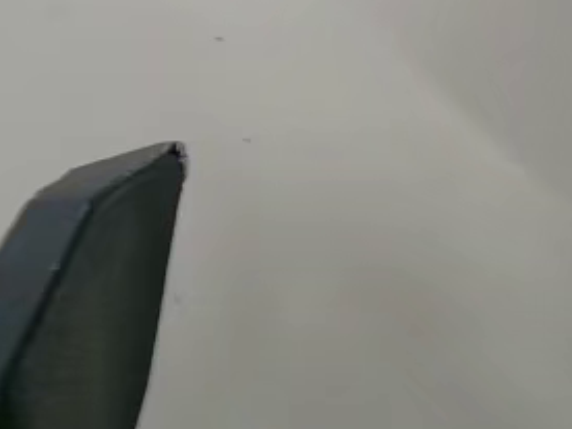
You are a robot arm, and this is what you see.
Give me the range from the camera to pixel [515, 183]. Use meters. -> I'd say 0.18 m.
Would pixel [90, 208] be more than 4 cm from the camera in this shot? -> yes
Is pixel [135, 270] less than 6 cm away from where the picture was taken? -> no
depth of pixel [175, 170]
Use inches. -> Maybe 4 in.
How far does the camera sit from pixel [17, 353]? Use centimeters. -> About 6 cm from the camera.
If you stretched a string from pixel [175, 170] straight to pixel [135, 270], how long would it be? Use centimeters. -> About 2 cm, straight-line.
